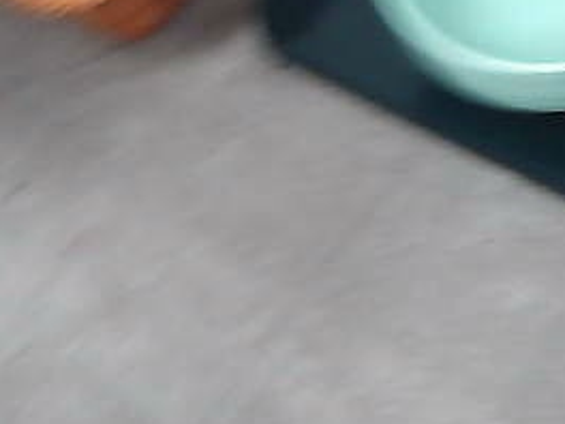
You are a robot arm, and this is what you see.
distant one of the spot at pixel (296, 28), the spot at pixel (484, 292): The spot at pixel (296, 28)
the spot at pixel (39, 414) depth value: 35.2 cm
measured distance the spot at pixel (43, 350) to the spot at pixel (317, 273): 11.0 cm
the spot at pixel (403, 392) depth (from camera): 32.0 cm
